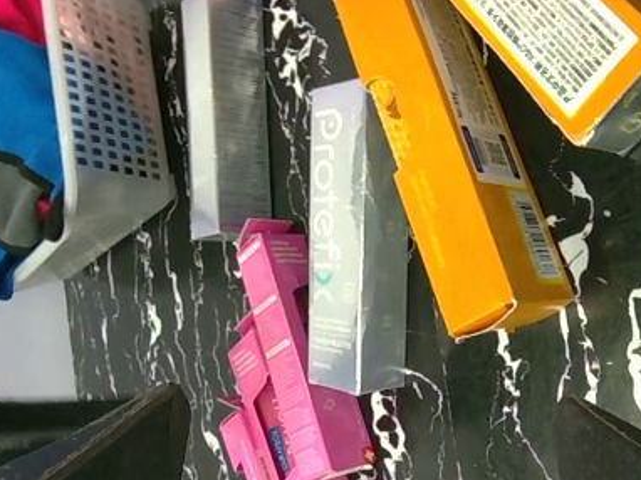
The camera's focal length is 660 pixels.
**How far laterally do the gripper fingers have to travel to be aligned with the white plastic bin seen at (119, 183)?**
196 millimetres to the left

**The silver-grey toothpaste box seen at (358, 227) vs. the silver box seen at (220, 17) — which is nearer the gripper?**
The silver-grey toothpaste box

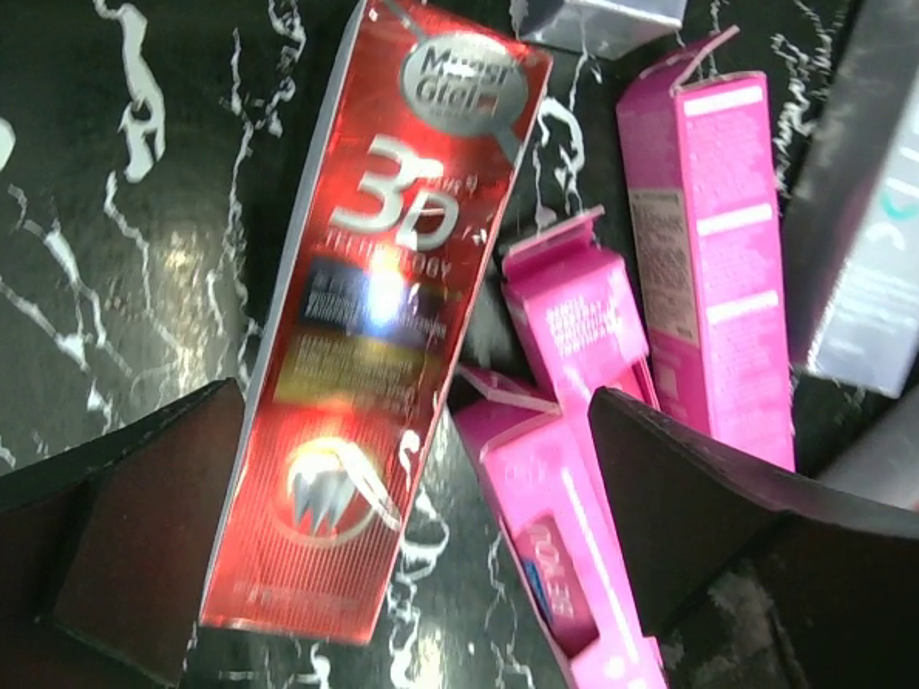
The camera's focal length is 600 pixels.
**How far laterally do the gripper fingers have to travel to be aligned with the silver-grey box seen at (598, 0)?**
49 millimetres to the right

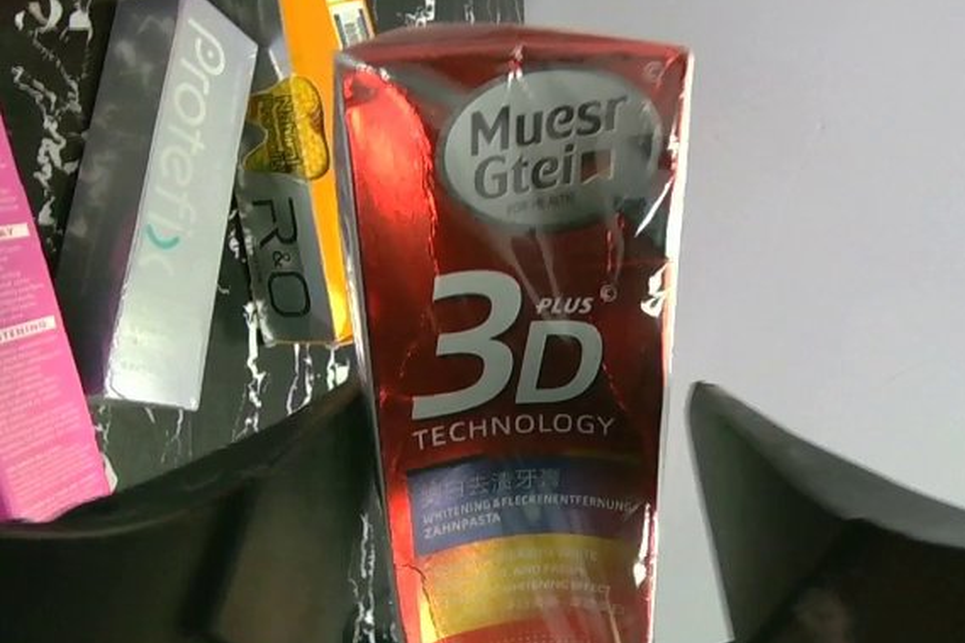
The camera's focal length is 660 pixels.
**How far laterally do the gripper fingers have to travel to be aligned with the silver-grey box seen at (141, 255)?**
149 millimetres to the left

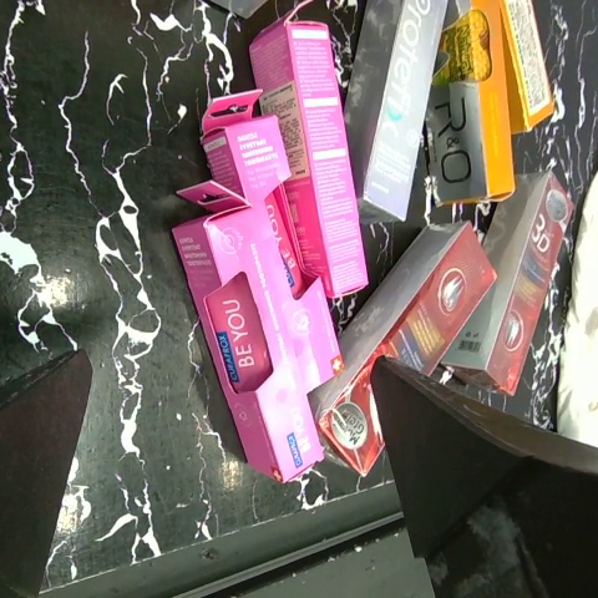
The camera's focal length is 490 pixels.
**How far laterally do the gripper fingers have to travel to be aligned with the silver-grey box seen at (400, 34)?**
105 millimetres to the right

